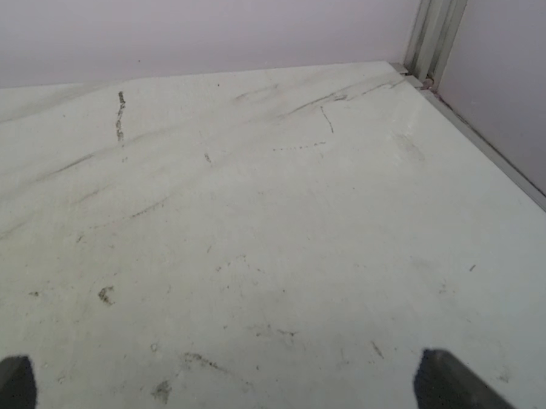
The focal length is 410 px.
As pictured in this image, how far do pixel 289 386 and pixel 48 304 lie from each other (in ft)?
0.408

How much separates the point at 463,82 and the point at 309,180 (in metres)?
0.241

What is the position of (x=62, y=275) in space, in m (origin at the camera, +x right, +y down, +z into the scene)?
(-0.116, 0.036, 0.216)

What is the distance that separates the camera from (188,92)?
35.7 cm

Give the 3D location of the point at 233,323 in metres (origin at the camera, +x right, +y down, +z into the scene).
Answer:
(-0.022, 0.054, 0.211)

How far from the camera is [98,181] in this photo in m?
0.266

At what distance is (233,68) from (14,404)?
0.374 m

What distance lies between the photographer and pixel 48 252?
224 millimetres

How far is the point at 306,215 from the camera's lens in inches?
10.60

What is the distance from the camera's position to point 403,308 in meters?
0.232

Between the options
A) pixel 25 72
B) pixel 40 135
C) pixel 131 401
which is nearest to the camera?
pixel 131 401

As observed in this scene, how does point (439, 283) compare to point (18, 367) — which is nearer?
point (18, 367)

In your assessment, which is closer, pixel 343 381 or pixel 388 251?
pixel 343 381

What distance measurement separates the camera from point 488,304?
0.241 metres

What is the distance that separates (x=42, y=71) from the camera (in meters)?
0.357

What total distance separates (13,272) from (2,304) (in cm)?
1.8

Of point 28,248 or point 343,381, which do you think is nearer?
point 343,381

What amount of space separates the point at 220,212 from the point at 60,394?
12.6cm

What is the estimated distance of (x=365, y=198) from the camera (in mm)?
286

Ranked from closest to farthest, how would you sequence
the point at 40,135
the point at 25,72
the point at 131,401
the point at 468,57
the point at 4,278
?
the point at 131,401, the point at 4,278, the point at 40,135, the point at 25,72, the point at 468,57

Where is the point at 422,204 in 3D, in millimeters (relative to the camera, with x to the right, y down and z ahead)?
(97, -2, 289)

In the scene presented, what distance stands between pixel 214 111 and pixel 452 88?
26.4cm

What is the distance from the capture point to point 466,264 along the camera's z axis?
0.849ft
